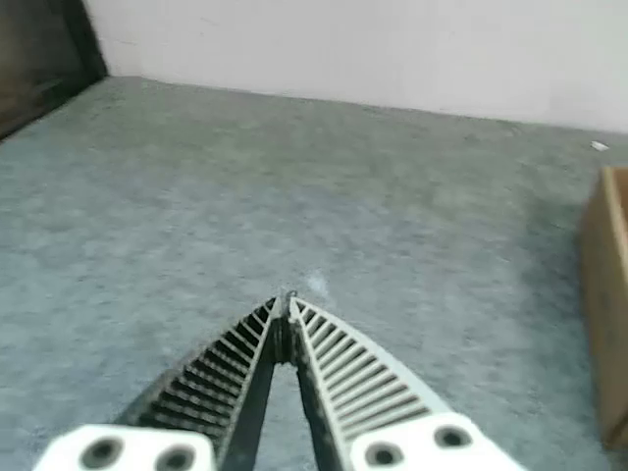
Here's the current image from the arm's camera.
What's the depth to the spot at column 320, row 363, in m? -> 0.101
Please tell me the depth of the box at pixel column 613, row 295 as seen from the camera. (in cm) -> 20.9
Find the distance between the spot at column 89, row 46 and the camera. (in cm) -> 54.2
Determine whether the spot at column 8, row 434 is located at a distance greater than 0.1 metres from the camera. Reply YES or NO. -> YES
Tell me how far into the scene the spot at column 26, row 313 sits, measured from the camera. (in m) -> 0.270
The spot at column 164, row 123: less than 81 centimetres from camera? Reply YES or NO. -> YES
